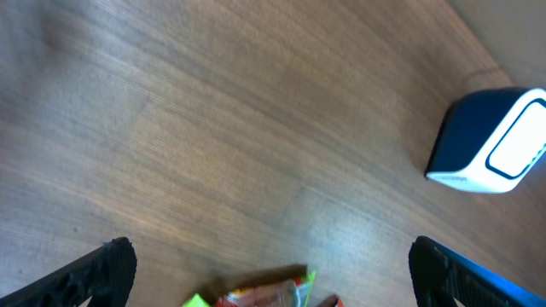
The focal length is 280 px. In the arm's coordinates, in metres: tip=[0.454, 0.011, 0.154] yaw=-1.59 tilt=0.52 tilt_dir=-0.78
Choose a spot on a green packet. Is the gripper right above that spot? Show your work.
Green packet: at (304, 284)
Spot straight below the gripper: (203, 175)
Gap right in the image: about 0.095 m
Gap up in the image: about -0.114 m
Image right, in the arm's axes = (cos(yaw), sin(yaw)) = (cos(-1.59), sin(-1.59)) = (-0.019, -1.000)
Image up, in the arm's axes = (-sin(yaw), cos(yaw)) = (1.000, -0.019)
Move = gap right * image right + gap up * image up = 0.095 * (-0.019, -1.000) + (-0.114) * (1.000, -0.019) = (-0.116, -0.093) m
Goal = tip + move = (0.454, 0.011) + (-0.116, -0.093) = (0.338, -0.082) m
Length of the move = sqrt((-0.116)^2 + (-0.093)^2) = 0.149 m
Lined up (within 0.02 m)? 0.149 >= 0.02, so no
